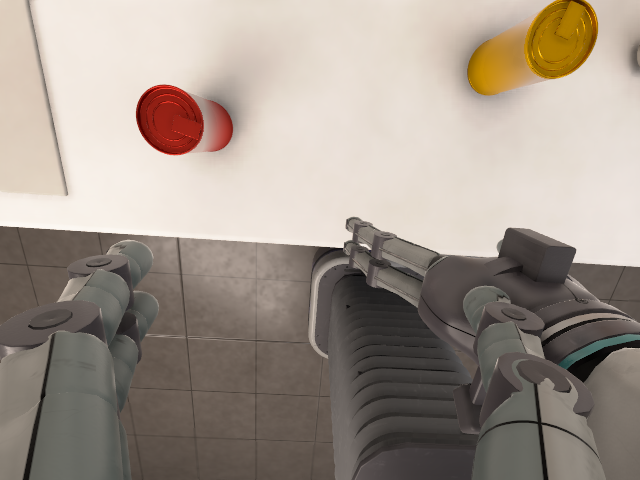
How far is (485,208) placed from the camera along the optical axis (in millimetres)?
386

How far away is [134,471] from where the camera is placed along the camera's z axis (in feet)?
5.887

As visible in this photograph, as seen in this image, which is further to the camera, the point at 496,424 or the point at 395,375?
the point at 395,375

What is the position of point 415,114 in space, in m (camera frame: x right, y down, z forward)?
(0.114, -0.150, 0.347)

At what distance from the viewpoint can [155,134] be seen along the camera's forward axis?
10.28 inches

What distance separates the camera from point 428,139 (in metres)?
0.357

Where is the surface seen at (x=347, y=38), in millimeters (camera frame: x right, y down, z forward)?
(30, -222, 322)

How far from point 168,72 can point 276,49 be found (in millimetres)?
125

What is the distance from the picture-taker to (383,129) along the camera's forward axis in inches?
13.87

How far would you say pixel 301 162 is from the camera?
0.364 metres

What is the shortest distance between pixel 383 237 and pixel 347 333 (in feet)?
2.167

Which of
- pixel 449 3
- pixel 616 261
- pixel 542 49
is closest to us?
pixel 542 49

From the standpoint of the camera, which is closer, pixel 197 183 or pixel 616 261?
pixel 197 183

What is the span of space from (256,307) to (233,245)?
335 mm

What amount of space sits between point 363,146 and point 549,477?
346 millimetres

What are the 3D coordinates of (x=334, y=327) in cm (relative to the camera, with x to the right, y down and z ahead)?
(4.8, 28.9, 96.4)

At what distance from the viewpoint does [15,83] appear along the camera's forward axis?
327 mm

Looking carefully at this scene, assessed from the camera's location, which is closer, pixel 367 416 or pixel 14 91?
pixel 14 91

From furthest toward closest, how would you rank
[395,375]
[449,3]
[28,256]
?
[28,256]
[395,375]
[449,3]

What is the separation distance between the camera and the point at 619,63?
33.3cm

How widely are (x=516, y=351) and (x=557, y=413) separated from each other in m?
0.023

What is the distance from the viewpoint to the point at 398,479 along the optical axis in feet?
1.600

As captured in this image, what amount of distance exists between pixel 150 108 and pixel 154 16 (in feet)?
0.463
